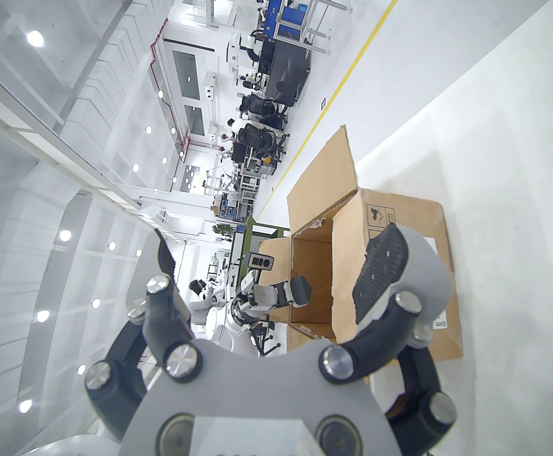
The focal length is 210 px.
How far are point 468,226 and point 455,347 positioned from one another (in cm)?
17.1

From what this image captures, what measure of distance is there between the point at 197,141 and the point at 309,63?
417.1 cm

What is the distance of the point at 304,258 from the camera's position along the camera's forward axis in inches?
22.44

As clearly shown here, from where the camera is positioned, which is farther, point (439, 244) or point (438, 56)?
point (438, 56)

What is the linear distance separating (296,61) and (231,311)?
14.465 feet

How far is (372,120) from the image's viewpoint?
1599mm

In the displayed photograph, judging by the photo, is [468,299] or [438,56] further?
[438,56]

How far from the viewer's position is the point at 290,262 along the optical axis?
56.8 centimetres

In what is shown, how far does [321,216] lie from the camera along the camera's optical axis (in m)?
0.407

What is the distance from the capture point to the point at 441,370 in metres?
0.287

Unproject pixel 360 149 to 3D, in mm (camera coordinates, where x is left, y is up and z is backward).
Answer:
(-789, 592, -1710)

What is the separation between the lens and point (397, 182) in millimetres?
428

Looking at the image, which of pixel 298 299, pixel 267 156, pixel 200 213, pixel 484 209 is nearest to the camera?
pixel 484 209

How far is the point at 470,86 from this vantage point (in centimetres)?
28.2

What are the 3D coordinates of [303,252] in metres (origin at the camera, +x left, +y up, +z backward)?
(-0.098, -0.092, -0.573)

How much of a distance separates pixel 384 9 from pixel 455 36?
1.017 meters

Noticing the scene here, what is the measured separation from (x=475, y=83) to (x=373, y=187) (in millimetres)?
267

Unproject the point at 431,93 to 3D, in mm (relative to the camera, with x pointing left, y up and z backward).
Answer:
(-913, 703, -1061)

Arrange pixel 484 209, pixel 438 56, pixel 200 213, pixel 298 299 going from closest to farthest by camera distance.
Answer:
pixel 484 209 → pixel 298 299 → pixel 438 56 → pixel 200 213

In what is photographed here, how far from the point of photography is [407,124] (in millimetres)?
407

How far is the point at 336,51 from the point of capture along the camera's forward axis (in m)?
2.490

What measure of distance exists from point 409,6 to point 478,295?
198.0 centimetres

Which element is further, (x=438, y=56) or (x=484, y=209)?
(x=438, y=56)
